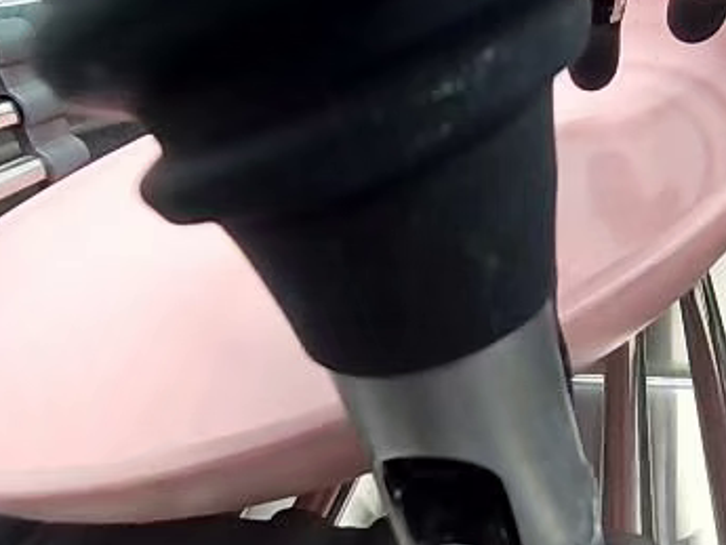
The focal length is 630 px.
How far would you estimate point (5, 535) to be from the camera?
11.5 centimetres

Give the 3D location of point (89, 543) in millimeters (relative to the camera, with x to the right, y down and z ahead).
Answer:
(-44, 44, 109)

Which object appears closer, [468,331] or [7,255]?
[468,331]

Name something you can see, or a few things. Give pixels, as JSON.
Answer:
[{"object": "plate", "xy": [205, 323]}]

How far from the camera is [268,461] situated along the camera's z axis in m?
0.084

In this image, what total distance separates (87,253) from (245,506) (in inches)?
5.95

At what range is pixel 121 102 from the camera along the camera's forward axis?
0.171 feet

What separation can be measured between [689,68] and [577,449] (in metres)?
0.150

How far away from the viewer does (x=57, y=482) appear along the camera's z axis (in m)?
0.091

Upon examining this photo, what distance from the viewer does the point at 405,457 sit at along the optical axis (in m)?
0.062

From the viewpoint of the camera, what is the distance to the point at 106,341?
18.9 centimetres

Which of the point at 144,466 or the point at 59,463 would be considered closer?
the point at 144,466

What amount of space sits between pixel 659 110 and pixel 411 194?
0.510 ft

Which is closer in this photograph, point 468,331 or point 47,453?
point 468,331

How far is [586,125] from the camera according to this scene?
19.1 centimetres

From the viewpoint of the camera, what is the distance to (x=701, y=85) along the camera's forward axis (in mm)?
166

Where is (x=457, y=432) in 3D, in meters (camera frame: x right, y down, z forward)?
(0.009, 0.015, 0.058)
